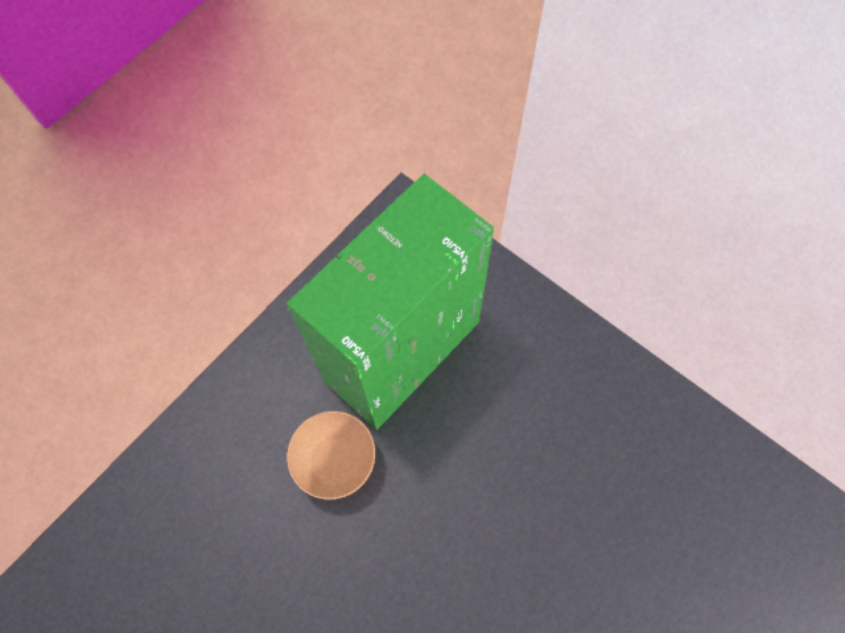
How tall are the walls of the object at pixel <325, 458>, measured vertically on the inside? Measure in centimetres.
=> 3.8
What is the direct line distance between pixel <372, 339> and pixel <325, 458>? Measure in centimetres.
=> 24.9
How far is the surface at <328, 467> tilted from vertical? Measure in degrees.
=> 90
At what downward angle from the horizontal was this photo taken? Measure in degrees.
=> 68
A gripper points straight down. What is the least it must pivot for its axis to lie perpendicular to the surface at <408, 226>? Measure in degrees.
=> 0
